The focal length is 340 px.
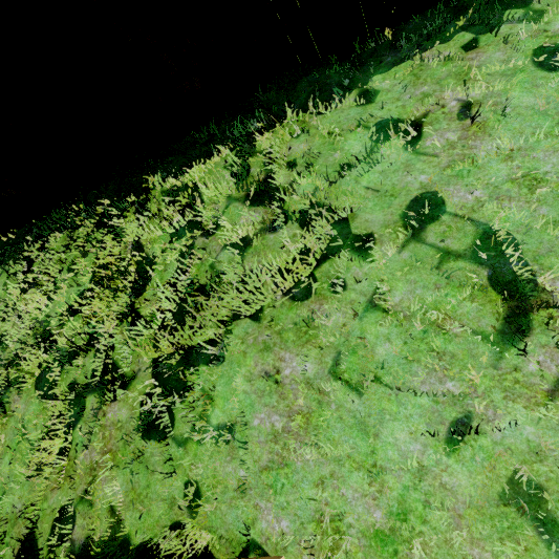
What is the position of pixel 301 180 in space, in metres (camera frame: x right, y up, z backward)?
(0.21, 0.92, -3.05)

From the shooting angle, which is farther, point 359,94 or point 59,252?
point 59,252

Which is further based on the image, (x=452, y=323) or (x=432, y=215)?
(x=432, y=215)

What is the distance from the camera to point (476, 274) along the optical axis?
6.91ft

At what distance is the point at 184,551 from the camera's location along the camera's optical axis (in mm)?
2420

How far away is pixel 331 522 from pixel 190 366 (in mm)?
1561

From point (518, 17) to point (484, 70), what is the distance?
56cm

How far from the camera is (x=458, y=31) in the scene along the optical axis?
286cm

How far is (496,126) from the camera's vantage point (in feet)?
7.75

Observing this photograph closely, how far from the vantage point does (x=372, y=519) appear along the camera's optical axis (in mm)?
1913

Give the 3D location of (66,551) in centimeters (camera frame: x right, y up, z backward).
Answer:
(-167, -214, -289)

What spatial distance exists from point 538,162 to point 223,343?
267 cm

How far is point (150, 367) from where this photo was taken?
306 centimetres

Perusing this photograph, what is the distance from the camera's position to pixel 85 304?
3.91 metres

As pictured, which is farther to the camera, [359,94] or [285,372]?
[359,94]

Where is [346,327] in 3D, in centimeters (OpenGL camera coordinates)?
(48, -34, -239)

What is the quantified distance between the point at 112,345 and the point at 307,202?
2406 millimetres

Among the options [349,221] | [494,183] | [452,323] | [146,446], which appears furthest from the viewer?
[146,446]

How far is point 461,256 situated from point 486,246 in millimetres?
159

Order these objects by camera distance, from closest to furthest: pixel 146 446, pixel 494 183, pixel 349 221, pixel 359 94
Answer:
pixel 494 183
pixel 349 221
pixel 146 446
pixel 359 94

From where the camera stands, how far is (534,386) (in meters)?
1.77

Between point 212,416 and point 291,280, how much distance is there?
1.21 m

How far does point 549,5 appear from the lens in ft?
8.21
